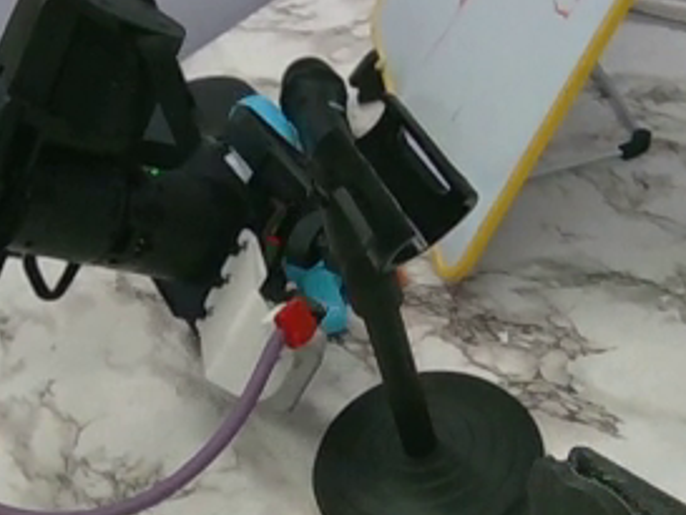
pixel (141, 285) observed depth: 653mm
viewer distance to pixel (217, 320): 485mm
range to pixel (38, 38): 400mm
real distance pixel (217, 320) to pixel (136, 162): 86mm
